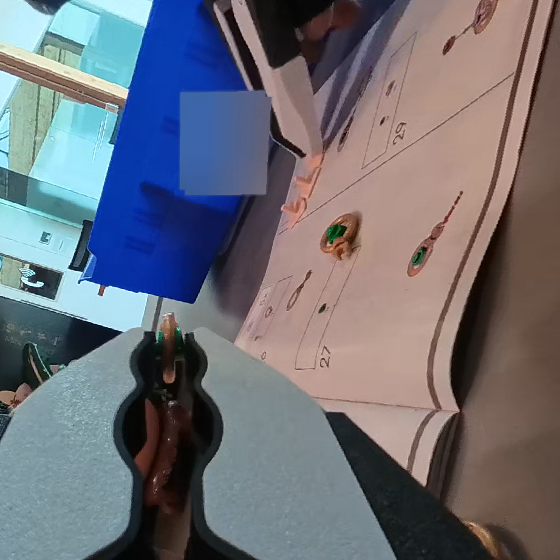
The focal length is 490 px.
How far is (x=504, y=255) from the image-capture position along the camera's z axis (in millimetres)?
147

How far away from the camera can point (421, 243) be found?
0.593 feet

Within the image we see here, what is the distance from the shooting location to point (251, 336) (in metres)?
0.280

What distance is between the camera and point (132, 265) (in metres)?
0.403

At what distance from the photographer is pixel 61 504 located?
65 millimetres

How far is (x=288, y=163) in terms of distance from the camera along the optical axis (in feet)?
1.175

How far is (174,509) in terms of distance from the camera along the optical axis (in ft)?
0.978
